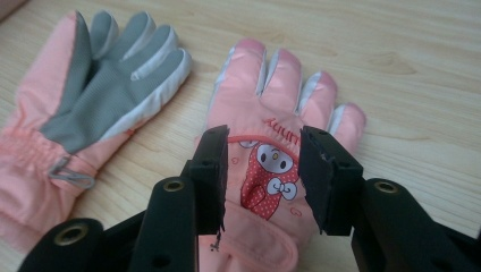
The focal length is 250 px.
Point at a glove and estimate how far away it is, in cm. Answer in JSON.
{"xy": [102, 79], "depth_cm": 19.6}
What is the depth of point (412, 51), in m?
0.222
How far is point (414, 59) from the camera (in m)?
0.218
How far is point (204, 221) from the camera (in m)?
0.077
